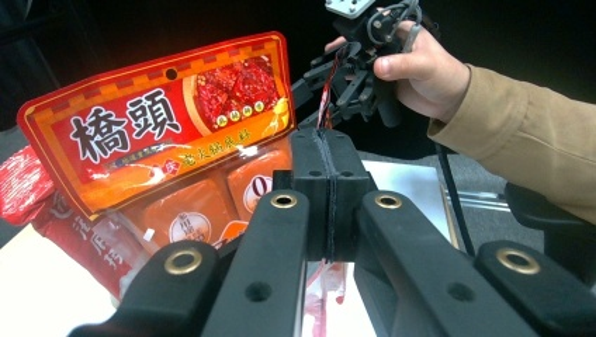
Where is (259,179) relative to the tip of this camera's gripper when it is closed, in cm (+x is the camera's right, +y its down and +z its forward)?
(-3.8, 1.3, 15.7)

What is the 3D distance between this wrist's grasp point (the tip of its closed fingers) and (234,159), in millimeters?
154

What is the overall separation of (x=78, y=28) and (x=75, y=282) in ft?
3.772

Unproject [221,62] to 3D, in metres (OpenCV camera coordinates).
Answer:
(-0.057, -0.080, 0.228)

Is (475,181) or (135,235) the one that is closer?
(135,235)

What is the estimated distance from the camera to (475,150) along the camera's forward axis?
348mm

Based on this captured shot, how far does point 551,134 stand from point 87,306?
20.65 inches

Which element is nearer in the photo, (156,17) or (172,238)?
(172,238)

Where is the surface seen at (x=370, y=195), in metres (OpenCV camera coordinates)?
(0.019, 0.007, 0.082)

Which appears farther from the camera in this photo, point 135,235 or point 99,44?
point 99,44

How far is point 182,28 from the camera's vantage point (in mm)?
1058

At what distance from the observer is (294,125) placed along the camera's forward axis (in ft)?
0.908

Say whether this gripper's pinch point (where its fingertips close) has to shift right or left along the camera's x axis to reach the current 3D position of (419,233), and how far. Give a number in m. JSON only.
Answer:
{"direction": "right", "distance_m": 0.022}

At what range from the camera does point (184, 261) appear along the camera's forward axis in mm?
61

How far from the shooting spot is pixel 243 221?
267mm

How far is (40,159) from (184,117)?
89 millimetres

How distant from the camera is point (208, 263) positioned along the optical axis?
61mm

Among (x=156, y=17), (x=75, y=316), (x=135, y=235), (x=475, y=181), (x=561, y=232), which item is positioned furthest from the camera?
(x=475, y=181)

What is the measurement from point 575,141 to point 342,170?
0.355m

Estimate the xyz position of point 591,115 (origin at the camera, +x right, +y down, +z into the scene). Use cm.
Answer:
(30.9, -5.6, 32.0)

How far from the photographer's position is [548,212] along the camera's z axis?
37.3cm

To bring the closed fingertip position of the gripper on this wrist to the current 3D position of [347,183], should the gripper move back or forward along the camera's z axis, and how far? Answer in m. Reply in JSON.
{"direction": "back", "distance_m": 0.019}

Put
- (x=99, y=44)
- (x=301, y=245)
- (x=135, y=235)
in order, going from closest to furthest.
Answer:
(x=301, y=245) → (x=135, y=235) → (x=99, y=44)

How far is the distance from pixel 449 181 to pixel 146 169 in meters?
0.407

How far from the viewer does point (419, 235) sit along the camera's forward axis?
0.216 ft

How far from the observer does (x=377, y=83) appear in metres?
0.309

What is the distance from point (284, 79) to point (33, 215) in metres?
0.198
